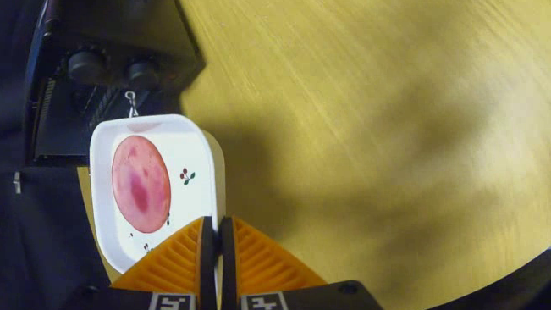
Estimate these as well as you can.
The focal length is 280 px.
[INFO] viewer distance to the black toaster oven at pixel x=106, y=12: 20.4cm.
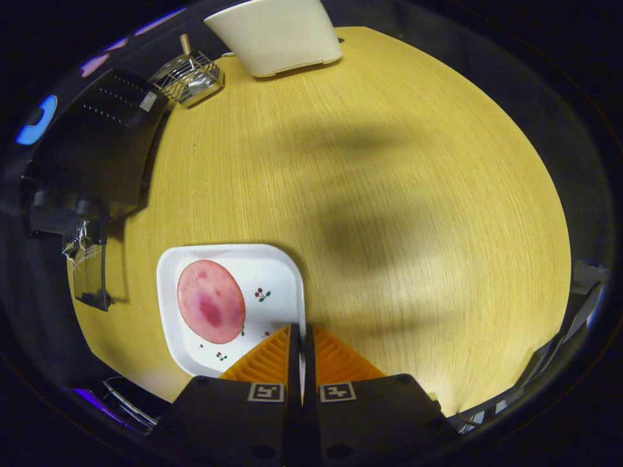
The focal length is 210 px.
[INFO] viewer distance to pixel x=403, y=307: 13.1cm.
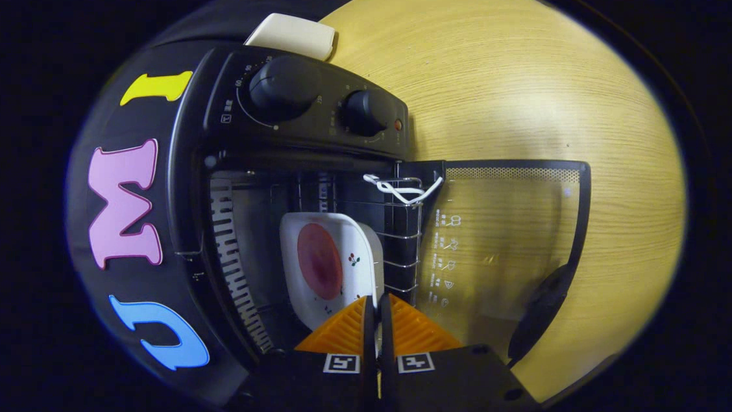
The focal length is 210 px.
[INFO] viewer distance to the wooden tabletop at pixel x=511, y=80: 12.4cm.
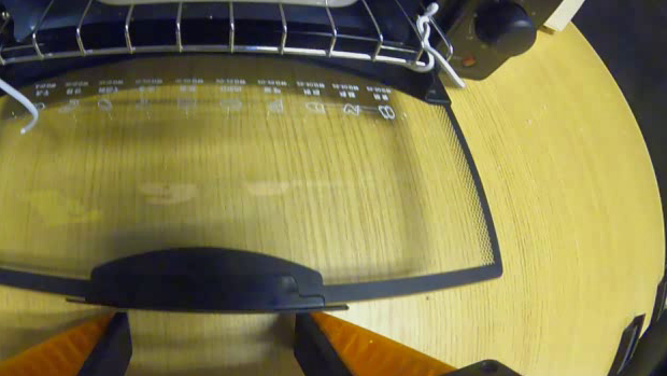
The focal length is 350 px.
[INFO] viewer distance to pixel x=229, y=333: 14.5cm.
